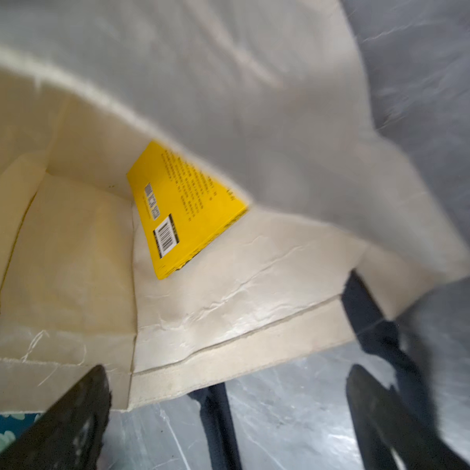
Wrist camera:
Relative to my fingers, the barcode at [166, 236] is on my left.
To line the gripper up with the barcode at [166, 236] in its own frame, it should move 57 mm to the left and 39 mm down.
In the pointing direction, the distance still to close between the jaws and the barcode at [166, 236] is 176 mm.
